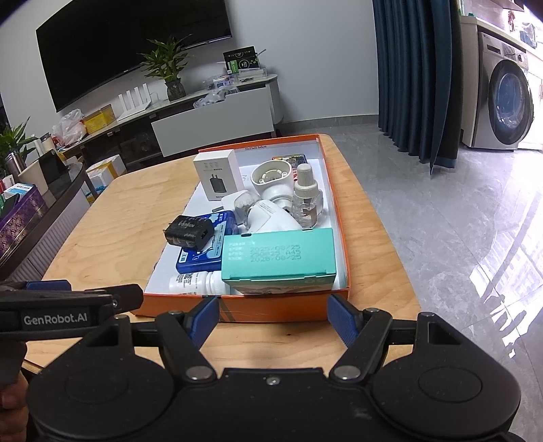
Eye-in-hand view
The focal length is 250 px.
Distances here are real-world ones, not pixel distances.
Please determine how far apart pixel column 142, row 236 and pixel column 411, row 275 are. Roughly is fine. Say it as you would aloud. Seventy-two centimetres
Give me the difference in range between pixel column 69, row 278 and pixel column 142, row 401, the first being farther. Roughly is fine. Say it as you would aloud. Twenty-seven centimetres
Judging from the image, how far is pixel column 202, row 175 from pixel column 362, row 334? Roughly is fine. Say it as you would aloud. Thirty-five centimetres
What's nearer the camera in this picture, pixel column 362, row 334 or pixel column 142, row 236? Pixel column 362, row 334
